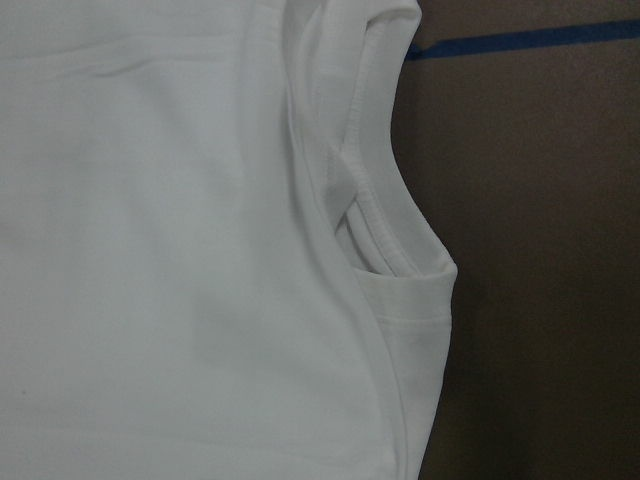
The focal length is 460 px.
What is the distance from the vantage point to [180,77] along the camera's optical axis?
29.6cm

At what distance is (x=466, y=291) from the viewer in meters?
0.223

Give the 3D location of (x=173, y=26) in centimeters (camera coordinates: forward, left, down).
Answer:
(30.6, 9.8, -14.0)

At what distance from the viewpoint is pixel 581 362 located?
20.3 centimetres

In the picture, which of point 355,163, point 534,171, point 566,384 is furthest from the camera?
point 355,163

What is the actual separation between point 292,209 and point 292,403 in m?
0.101

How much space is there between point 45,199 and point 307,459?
0.238m

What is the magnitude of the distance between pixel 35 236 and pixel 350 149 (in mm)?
218

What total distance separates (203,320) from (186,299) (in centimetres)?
1.6

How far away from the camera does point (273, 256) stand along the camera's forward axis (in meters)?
0.252

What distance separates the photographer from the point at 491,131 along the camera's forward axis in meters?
0.234

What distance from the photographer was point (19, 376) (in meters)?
0.287

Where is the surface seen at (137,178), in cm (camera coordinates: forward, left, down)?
(28.9, 11.5, -3.7)

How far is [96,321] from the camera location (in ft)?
0.916

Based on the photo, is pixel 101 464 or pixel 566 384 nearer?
pixel 566 384

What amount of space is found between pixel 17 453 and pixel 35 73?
25.9cm

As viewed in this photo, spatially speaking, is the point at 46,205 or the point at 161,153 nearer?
the point at 161,153

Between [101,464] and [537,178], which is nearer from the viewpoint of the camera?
[537,178]

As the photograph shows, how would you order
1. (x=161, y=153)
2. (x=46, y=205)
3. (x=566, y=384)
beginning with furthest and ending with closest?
(x=46, y=205), (x=161, y=153), (x=566, y=384)

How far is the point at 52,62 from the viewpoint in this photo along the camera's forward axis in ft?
1.095

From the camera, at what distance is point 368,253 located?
238mm

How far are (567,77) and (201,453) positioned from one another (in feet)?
0.875

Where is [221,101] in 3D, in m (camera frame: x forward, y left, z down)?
(0.281, 0.061, -0.083)
